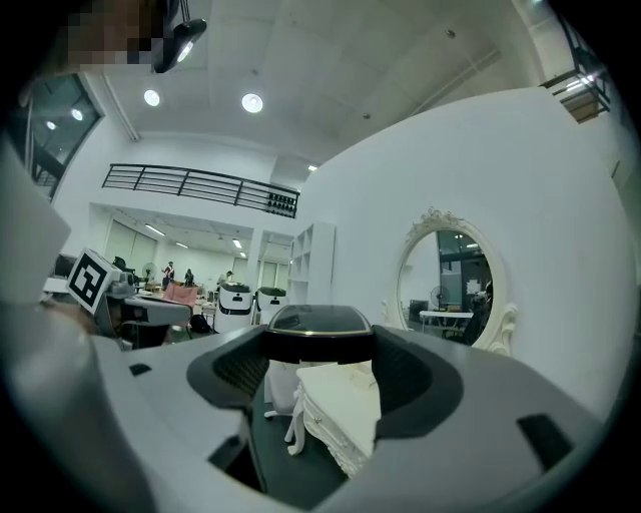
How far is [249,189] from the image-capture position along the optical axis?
138.33 inches

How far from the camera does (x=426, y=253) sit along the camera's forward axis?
67.9cm

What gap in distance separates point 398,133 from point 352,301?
4.707ft

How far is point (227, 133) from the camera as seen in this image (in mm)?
3228

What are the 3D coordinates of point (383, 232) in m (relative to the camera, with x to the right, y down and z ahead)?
(0.439, -0.149, 1.015)

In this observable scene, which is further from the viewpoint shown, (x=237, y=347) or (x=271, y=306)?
(x=271, y=306)

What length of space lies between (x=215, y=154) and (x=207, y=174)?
33.66 inches

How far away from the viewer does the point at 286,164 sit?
4486mm

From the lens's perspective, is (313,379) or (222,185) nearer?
(313,379)

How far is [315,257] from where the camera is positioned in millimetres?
1507

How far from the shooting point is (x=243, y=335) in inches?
3.26

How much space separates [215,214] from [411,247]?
3.753 meters

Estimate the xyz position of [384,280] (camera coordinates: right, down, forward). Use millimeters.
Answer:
(411, 169, 932)

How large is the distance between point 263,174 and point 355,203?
3598 mm

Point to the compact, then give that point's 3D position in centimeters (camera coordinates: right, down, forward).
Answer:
[322,339], at (0.1, 5.4, 8.8)

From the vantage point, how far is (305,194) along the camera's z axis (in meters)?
3.276

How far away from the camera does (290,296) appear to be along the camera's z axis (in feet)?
6.634

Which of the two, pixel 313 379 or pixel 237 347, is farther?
pixel 313 379

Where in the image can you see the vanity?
[341,401]
